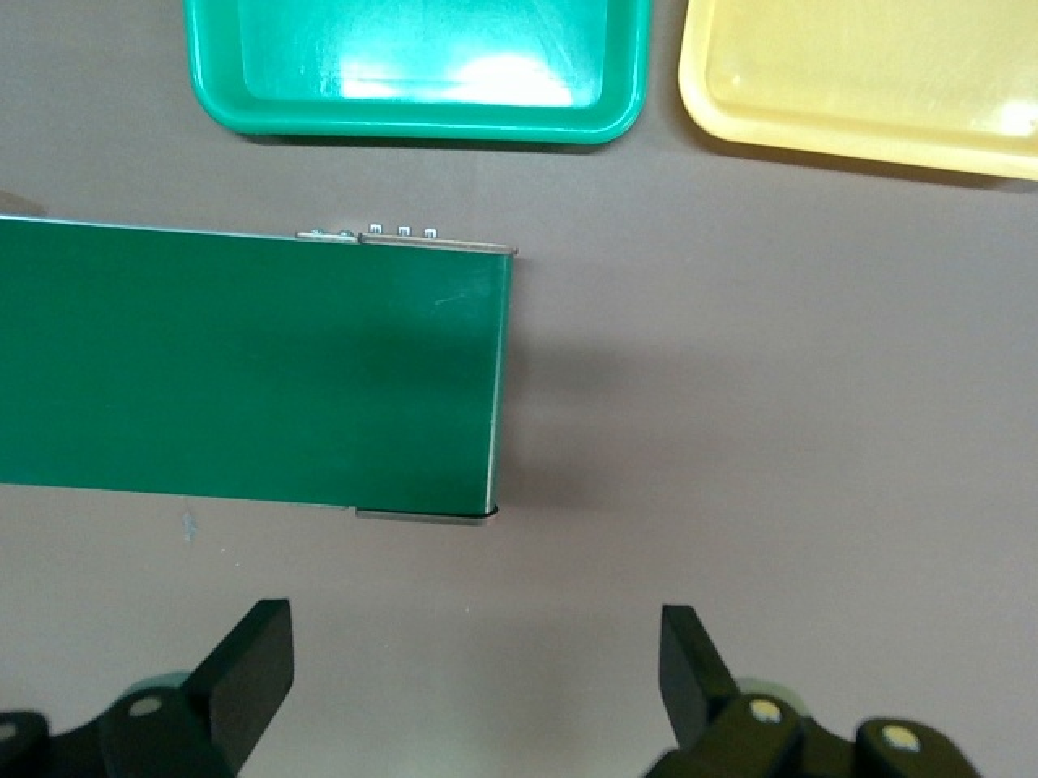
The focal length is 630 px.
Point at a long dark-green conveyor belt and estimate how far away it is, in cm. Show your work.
Pixel: (242, 373)
Endpoints: (239, 497), (257, 235)
Size in pixels = √((257 - 239)² + (497 - 235)²) = 263 px
Physical size ≈ 14.7 cm
Depth = focal length · physical size / size in pixels = 630 · 14.7 / 263 = 35.2 cm
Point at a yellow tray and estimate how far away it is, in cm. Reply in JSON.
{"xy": [860, 80], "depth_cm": 36.9}
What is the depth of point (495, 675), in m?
0.477
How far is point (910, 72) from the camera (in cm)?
36.8
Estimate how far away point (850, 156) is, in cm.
35.9
